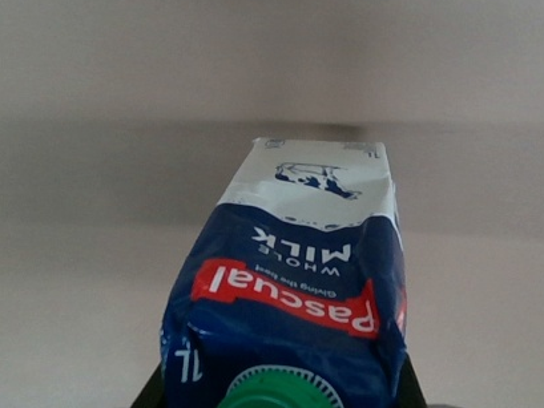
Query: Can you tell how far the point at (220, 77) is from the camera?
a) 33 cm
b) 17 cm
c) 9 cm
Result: a)
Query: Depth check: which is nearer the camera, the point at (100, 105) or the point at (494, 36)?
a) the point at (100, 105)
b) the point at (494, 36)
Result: b)
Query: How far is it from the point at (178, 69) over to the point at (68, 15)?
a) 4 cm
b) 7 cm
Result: b)
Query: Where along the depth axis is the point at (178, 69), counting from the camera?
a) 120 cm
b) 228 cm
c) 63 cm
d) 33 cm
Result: d)
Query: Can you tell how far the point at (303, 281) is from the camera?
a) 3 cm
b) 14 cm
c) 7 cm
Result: b)
